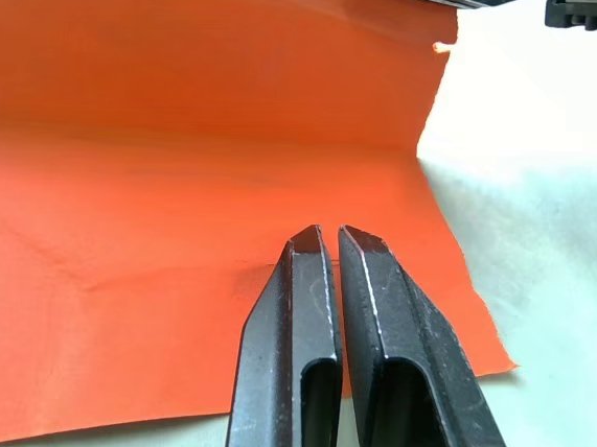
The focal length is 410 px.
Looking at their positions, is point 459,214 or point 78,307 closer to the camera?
point 78,307

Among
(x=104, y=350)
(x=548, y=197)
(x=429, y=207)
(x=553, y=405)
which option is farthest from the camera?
(x=548, y=197)

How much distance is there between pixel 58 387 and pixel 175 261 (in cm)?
3.3

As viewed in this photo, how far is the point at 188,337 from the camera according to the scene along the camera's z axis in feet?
0.285

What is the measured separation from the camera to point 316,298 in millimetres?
68

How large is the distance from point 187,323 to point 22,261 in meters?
0.039

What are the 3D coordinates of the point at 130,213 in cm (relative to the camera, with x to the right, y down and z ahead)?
(-4.1, -0.2, 10.1)

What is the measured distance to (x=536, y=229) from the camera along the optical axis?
151 mm

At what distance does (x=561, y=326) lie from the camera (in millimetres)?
123

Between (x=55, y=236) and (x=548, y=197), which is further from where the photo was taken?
(x=548, y=197)

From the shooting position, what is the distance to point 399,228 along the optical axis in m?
0.121

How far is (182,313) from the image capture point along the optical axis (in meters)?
0.089

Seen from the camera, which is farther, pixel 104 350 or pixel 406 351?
pixel 104 350

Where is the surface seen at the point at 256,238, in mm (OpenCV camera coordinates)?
(-11, 4, 105)

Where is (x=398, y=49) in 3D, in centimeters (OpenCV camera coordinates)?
(2.9, -5.1, 11.9)

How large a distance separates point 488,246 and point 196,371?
104 millimetres

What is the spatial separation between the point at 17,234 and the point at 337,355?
0.078 metres

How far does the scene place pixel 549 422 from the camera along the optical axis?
0.101 metres

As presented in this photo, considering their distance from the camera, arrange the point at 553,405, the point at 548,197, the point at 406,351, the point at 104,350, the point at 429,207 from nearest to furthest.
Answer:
the point at 406,351
the point at 104,350
the point at 553,405
the point at 429,207
the point at 548,197

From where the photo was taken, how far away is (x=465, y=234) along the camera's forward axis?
13.9 centimetres

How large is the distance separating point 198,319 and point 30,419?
3.4 cm

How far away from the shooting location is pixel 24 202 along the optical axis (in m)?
0.096

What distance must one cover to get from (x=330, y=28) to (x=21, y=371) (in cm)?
10.6
